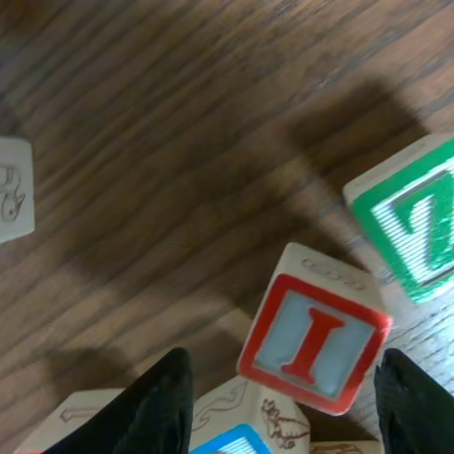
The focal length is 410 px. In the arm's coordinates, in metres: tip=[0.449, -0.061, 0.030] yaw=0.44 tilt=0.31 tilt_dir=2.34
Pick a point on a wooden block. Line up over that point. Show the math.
Wooden block: at (323, 323)
Where the gripper would land: (278, 361)
Gap right in the image ≈ 0.010 m
Gap up in the image ≈ 0.011 m
Image right, in the arm's axes = (cos(yaw), sin(yaw)) = (cos(0.44), sin(0.44)) = (0.905, 0.426)
Image up, in the arm's axes = (-sin(yaw), cos(yaw)) = (-0.426, 0.905)
Move = gap right × image right + gap up × image up = 0.010 × (0.905, 0.426) + 0.011 × (-0.426, 0.905) = (0.004, 0.014) m
New position = tip + move = (0.449, -0.061) + (0.004, 0.014) = (0.453, -0.047) m
Distance to move = √(0.004² + 0.014²) = 0.015 m
Already lined up (within 0.02 m)? 0.015 < 0.02, so yes
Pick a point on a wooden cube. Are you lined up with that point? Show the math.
Wooden cube: at (250, 420)
Where the gripper would land: (278, 361)
Gap right in the image ≈ -0.008 m
Gap up in the image ≈ -0.019 m
Image right, in the arm's axes = (cos(yaw), sin(yaw)) = (cos(0.44), sin(0.44)) = (0.905, 0.426)
Image up, in the arm's axes = (-sin(yaw), cos(yaw)) = (-0.426, 0.905)
Move = gap right × image right + gap up × image up = -0.008 × (0.905, 0.426) + (-0.019) × (-0.426, 0.905) = (0.001, -0.021) m
New position = tip + move = (0.449, -0.061) + (0.001, -0.021) = (0.450, -0.082) m
Distance to move = √(0.001² + (-0.021)²) = 0.021 m
Lined up (within 0.02 m)? 0.021 ≥ 0.02, so no
